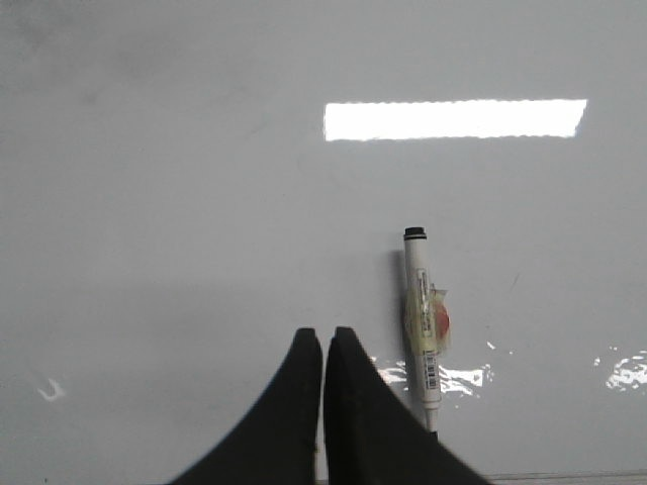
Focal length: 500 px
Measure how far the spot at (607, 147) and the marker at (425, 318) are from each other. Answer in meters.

About 0.200 meters.

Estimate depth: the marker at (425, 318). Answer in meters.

About 0.322 meters.

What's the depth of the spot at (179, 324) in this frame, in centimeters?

About 33.8 centimeters.

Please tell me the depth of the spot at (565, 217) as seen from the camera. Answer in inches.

About 14.5 inches.

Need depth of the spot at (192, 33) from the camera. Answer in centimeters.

About 38.9 centimeters.

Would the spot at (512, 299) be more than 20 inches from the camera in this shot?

No.

